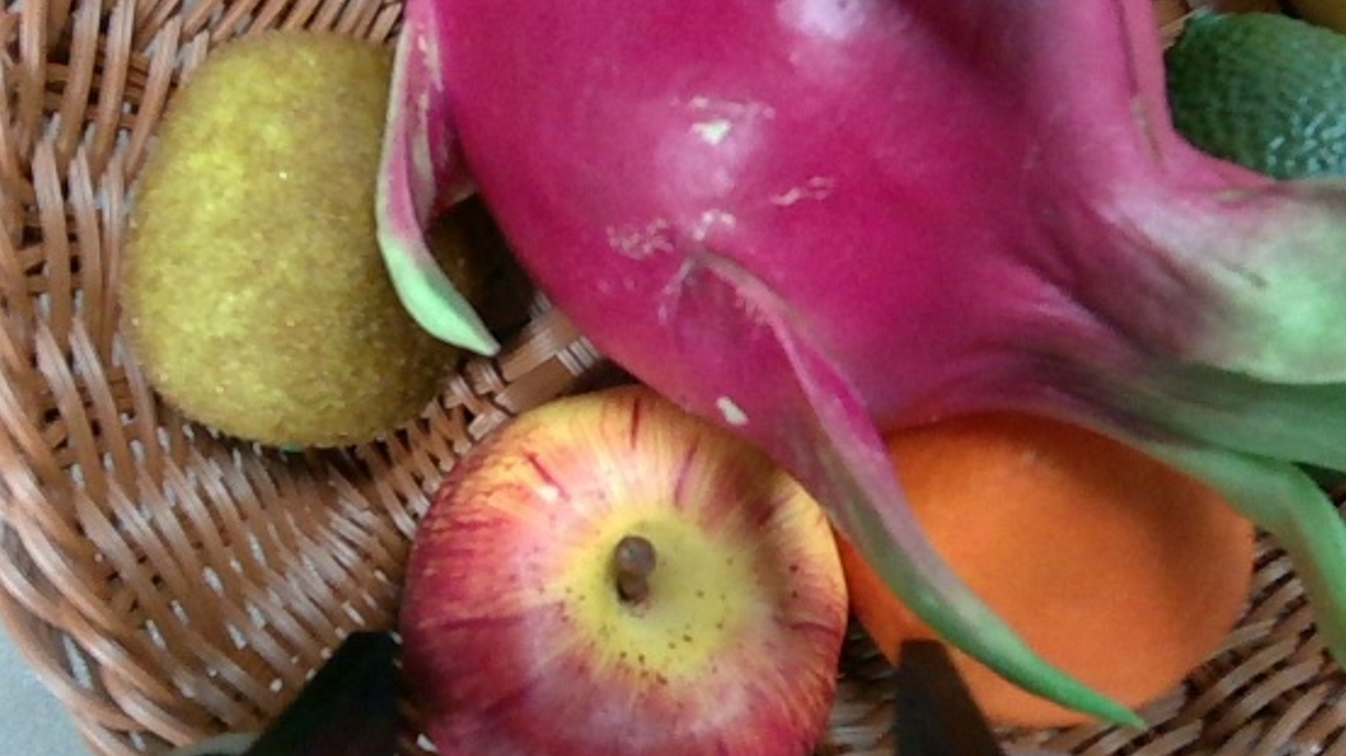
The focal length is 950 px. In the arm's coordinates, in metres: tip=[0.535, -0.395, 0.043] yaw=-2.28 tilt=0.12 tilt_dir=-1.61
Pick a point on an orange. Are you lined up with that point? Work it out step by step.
Orange: at (1065, 553)
Going straight down, the gripper lands at: (645, 702)
Gap right in the picture ≈ 0.062 m
Gap up in the picture ≈ 0.031 m
Picture right, in the arm's axes = (cos(yaw), sin(yaw)) = (cos(-2.28), sin(-2.28)) = (-0.651, -0.759)
Picture up, in the arm's axes = (-sin(yaw), cos(yaw)) = (0.759, -0.651)
Move = gap right × picture right + gap up × picture up = 0.062 × (-0.651, -0.759) + 0.031 × (0.759, -0.651) = (-0.017, -0.067) m
Target = tip + move = (0.535, -0.395) + (-0.017, -0.067) = (0.518, -0.462) m
Length of the move = √((-0.017)² + (-0.067)²) = 0.069 m
Lined up (within 0.02 m)? 0.069 ≥ 0.02, so no
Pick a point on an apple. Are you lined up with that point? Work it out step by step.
Apple: at (625, 613)
Going straight down, the gripper lands at: (645, 702)
Gap right in the picture ≈ -0.003 m
Gap up in the picture ≈ 0.025 m
Picture right, in the arm's axes = (cos(yaw), sin(yaw)) = (cos(-2.28), sin(-2.28)) = (-0.651, -0.759)
Picture up, in the arm's axes = (-sin(yaw), cos(yaw)) = (0.759, -0.651)
Move = gap right × picture right + gap up × picture up = -0.003 × (-0.651, -0.759) + 0.025 × (0.759, -0.651) = (0.021, -0.014) m
Target = tip + move = (0.535, -0.395) + (0.021, -0.014) = (0.556, -0.409) m
Length of the move = √(0.021² + (-0.014)²) = 0.025 m
Lined up (within 0.02 m)? 0.025 ≥ 0.02, so no
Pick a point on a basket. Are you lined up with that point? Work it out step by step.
Basket: at (69, 482)
Going straight down, the gripper lands at: (645, 702)
Gap right in the picture ≈ -0.087 m
Gap up in the picture ≈ 0.044 m
Picture right, in the arm's axes = (cos(yaw), sin(yaw)) = (cos(-2.28), sin(-2.28)) = (-0.651, -0.759)
Picture up, in the arm's axes = (-sin(yaw), cos(yaw)) = (0.759, -0.651)
Move = gap right × picture right + gap up × picture up = -0.087 × (-0.651, -0.759) + 0.044 × (0.759, -0.651) = (0.090, 0.037) m
Target = tip + move = (0.535, -0.395) + (0.090, 0.037) = (0.625, -0.358) m
Length of the move = √(0.090² + 0.037²) = 0.097 m
Lined up (within 0.02 m)? 0.097 ≥ 0.02, so no
